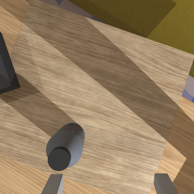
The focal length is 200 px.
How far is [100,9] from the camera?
1.033 m

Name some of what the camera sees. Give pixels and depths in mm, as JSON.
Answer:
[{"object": "bottle", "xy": [65, 147], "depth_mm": 285}]

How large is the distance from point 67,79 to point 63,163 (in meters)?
0.210

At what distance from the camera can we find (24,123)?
1.406 ft

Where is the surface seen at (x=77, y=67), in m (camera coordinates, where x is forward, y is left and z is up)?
(0.432, 0.043, 0.063)

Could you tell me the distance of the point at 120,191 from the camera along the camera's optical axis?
17.04 inches

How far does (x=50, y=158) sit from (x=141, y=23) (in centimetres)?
82.1

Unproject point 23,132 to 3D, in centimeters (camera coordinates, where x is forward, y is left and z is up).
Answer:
(42.9, 15.9, -7.6)

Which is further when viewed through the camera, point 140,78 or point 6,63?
point 140,78

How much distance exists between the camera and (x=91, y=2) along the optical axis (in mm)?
1012

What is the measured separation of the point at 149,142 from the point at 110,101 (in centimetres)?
12.6

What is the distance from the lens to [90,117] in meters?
0.432

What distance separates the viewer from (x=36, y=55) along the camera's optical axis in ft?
1.410

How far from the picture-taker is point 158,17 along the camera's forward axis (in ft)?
2.586

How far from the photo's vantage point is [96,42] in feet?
1.420

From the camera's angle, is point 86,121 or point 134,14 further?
point 134,14

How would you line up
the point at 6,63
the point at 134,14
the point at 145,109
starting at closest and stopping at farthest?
the point at 6,63 < the point at 145,109 < the point at 134,14

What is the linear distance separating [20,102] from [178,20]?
637 millimetres
